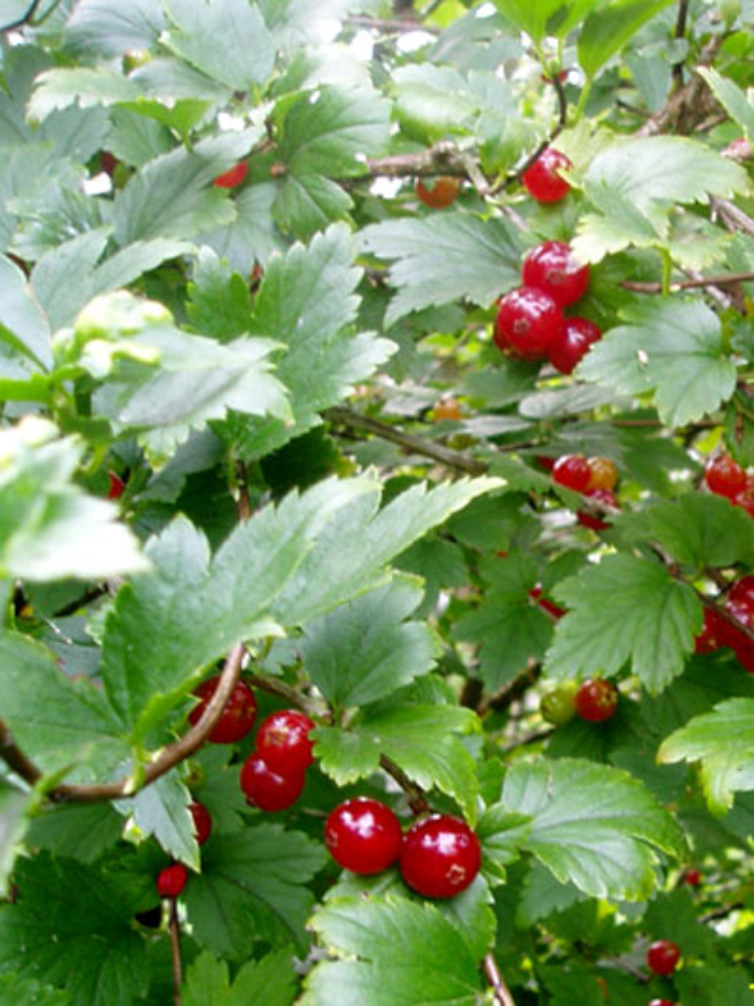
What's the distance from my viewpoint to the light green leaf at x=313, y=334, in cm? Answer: roughly 15.3 cm
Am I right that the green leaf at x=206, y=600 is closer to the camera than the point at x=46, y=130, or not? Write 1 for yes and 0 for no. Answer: 1
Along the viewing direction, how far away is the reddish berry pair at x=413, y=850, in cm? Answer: roughly 14.2 cm
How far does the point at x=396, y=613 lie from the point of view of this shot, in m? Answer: roughly 0.147 m
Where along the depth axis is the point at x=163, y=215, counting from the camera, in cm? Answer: roughly 16.8 cm
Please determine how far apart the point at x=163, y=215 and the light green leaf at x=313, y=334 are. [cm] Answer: roughly 2.8 cm
